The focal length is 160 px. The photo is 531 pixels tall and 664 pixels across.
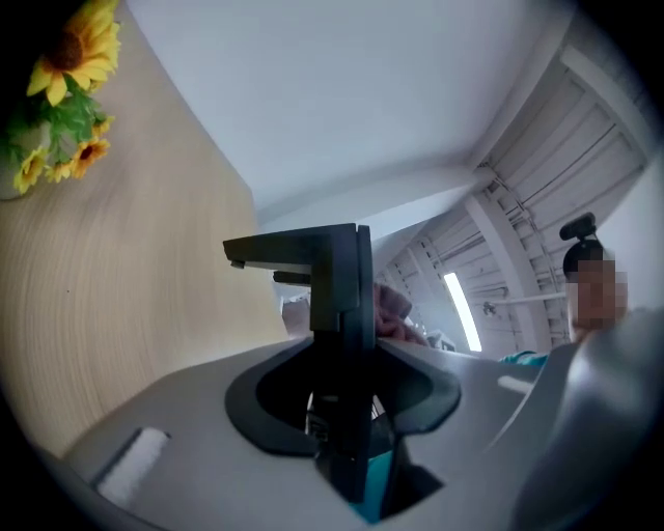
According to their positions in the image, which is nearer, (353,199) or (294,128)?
(294,128)

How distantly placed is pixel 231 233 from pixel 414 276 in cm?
360.5

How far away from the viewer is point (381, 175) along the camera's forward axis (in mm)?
954

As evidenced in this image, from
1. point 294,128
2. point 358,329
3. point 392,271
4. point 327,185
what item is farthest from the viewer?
point 392,271

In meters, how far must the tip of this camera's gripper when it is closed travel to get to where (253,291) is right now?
0.439

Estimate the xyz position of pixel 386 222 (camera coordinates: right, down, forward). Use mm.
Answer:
(398, -315, 1141)

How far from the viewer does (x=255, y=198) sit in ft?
2.705

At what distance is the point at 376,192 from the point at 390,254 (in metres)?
2.158

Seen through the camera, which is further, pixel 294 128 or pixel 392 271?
pixel 392 271

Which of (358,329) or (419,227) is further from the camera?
(419,227)

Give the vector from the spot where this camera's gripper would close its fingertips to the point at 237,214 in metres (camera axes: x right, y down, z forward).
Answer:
(-0.341, -0.224, 0.366)

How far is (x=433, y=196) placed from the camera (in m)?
1.002

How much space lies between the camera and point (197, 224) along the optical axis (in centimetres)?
27.2

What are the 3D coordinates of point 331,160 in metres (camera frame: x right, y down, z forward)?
(-0.014, -0.552, 0.747)

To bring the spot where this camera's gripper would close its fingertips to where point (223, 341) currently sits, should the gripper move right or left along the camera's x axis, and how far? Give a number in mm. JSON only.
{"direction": "left", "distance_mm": 233}

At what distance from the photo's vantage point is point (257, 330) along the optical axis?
0.409 m

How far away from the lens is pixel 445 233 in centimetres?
220.4

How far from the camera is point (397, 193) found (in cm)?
104.7

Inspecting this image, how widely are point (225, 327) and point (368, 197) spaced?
3.545ft

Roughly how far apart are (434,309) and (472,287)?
1.217 metres

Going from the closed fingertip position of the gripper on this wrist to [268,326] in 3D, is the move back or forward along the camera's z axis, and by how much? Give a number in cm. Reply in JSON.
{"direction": "forward", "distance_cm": 37.5}

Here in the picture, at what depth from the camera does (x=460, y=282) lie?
214.7 cm

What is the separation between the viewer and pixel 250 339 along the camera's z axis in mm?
356

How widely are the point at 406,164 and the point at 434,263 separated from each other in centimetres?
238.4

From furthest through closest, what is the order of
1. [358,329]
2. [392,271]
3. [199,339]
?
[392,271], [199,339], [358,329]

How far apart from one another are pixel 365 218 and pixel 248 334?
0.912 metres

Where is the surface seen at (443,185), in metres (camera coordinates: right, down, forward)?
(0.908, -0.654, 1.070)
